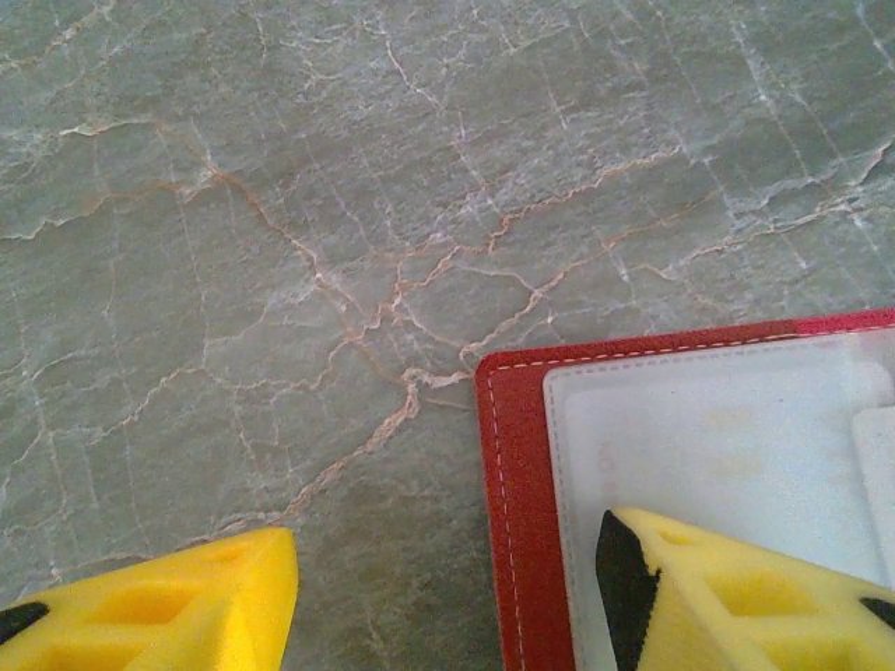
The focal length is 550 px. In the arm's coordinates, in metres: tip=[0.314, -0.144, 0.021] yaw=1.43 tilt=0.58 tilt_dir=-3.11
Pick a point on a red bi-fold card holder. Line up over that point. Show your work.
Red bi-fold card holder: pixel (750, 432)
Where the gripper would land: (455, 524)
Gap right in the image ≈ 0.054 m
Gap up in the image ≈ 0.017 m
Image right, in the arm's axes = (cos(yaw), sin(yaw)) = (cos(1.43), sin(1.43)) = (0.140, 0.990)
Image up, in the arm's axes = (-sin(yaw), cos(yaw)) = (-0.990, 0.140)
Move = gap right * image right + gap up * image up = 0.054 * (0.140, 0.990) + 0.017 * (-0.990, 0.140) = (-0.009, 0.056) m
Target = tip + move = (0.314, -0.144) + (-0.009, 0.056) = (0.305, -0.088) m
Distance to move = sqrt((-0.009)^2 + 0.056^2) = 0.057 m
Lined up before the move (within 0.02 m)? 0.057 >= 0.02, so no
